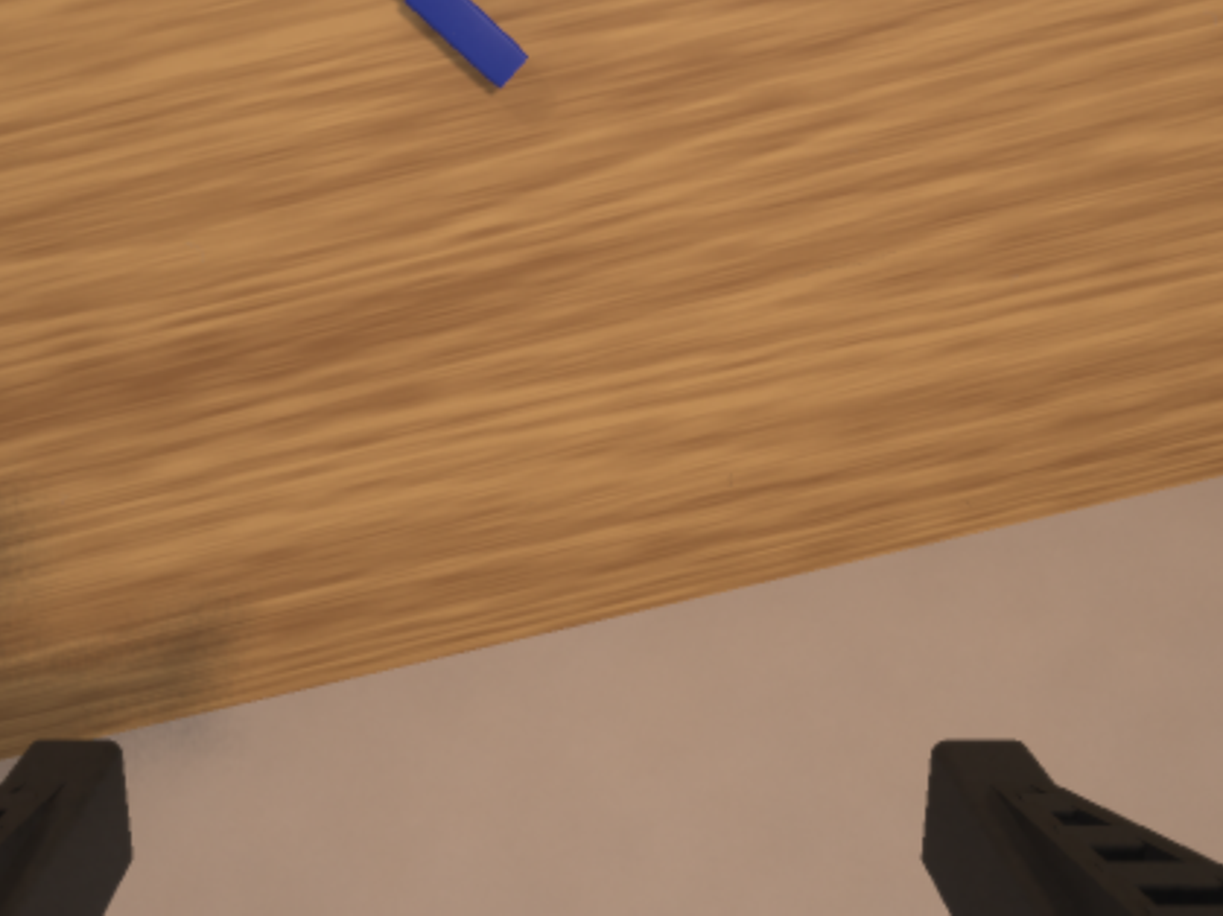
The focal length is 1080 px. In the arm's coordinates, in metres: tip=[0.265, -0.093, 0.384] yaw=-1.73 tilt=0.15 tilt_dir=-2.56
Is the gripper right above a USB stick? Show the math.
USB stick: at (453, 16)
Spot straight below the gripper: (438, 188)
Error right in the picture: about 0.006 m
Error up in the picture: about 0.058 m
Picture right, in the arm's axes = (cos(yaw), sin(yaw)) = (cos(-1.73), sin(-1.73)) = (-0.159, -0.987)
Picture up, in the arm's axes = (-sin(yaw), cos(yaw)) = (0.987, -0.159)
Move = error right * picture right + error up * picture up = 0.006 * (-0.159, -0.987) + 0.058 * (0.987, -0.159) = (0.056, -0.015) m
Goal = tip + move = (0.265, -0.093) + (0.056, -0.015) = (0.321, -0.108) m
Length of the move = sqrt(0.056^2 + (-0.015)^2) = 0.058 m
Lined up (within 0.02 m)? 0.058 >= 0.02, so no
